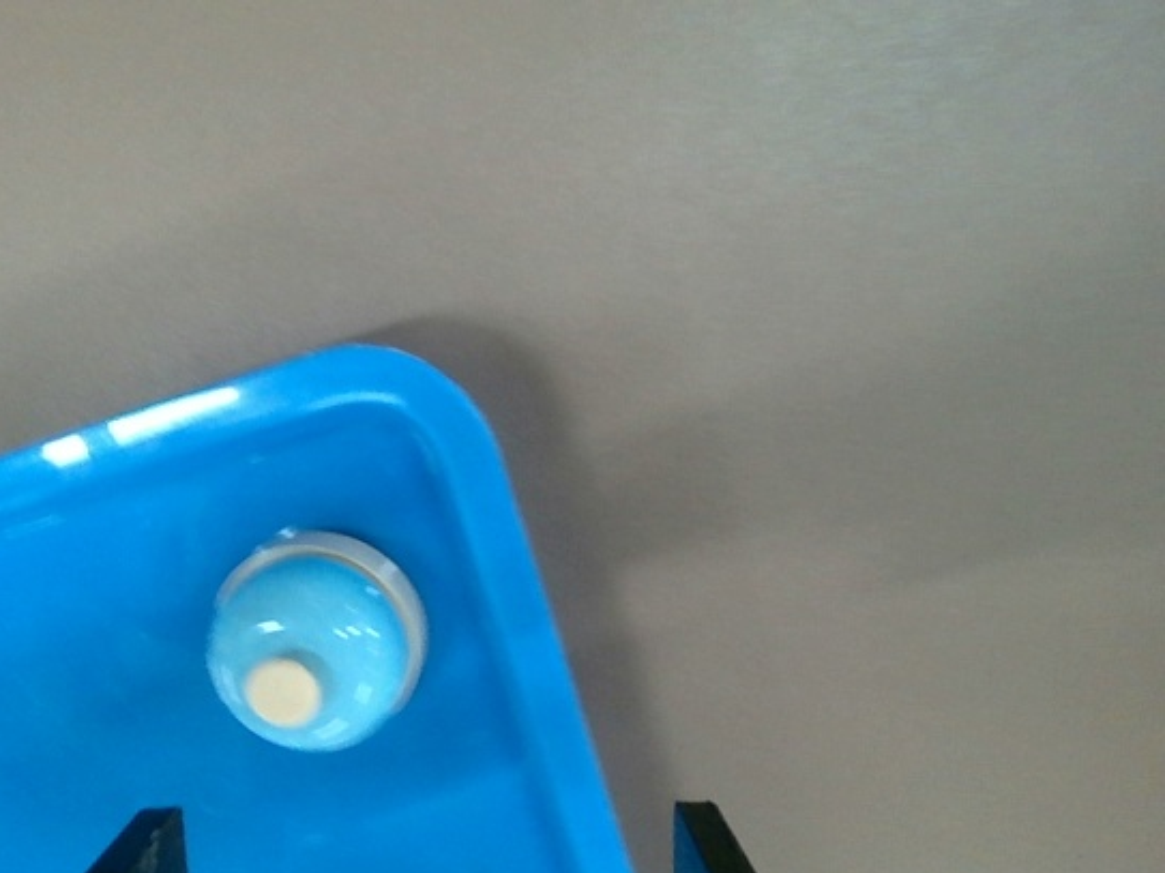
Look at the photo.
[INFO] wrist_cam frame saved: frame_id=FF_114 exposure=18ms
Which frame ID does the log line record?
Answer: The log line records frame ID FF_114.
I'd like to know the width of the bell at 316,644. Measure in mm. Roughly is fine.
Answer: 62
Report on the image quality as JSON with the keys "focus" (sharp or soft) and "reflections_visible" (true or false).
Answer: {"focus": "soft", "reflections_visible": true}
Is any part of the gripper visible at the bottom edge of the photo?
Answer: Yes, two dark tips are.
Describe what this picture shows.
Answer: A shiny light-blue domed object with a pale round knob sits inside the corner of a bright blue tray on a plain greyish-brown surface, with two dark gripper tips at the bottom edge.
